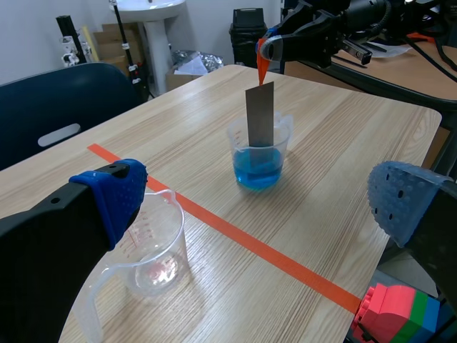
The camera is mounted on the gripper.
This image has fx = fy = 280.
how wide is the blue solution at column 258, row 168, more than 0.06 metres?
Yep

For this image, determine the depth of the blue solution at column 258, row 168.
Maybe 40.6 centimetres.

